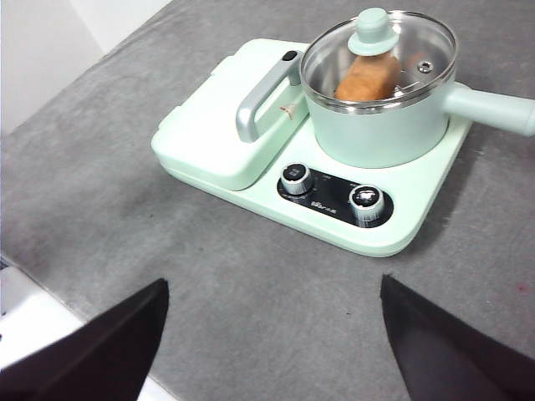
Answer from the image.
<question>After mirroring the image top-to-bottom, on which side of the gripper, left or right, would the lid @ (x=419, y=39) sit?</question>
<answer>right</answer>
<question>If this photo were cut into a left photo and a right photo, which one, right or left, would the lid mostly be missing from?</question>
<answer>left</answer>
<question>If the gripper must move toward the orange-brown potato, should it shift left or right in this view?</question>
<answer>right</answer>
